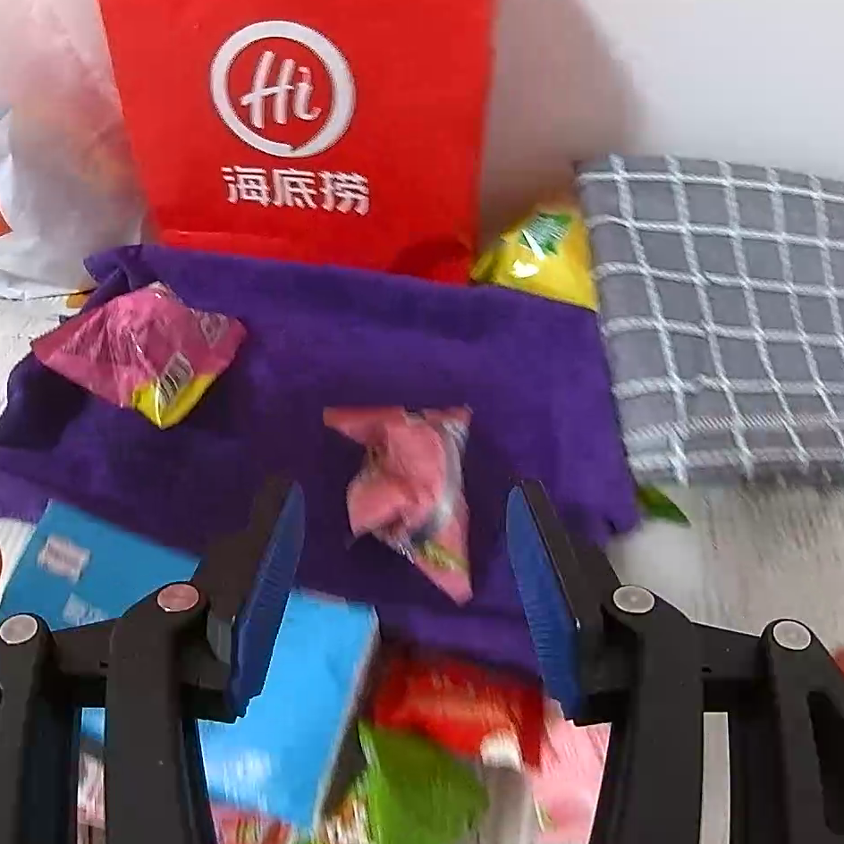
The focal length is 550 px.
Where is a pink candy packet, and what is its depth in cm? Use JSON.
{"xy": [406, 493], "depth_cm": 23.3}
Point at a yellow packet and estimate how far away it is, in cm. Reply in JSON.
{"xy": [545, 259], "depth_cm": 34.8}
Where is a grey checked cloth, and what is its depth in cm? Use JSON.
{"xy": [774, 320], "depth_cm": 31.4}
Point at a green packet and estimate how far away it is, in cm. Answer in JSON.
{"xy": [417, 800], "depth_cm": 14.2}
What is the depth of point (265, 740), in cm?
14.7
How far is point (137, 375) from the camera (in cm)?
28.2
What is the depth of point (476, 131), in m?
0.28
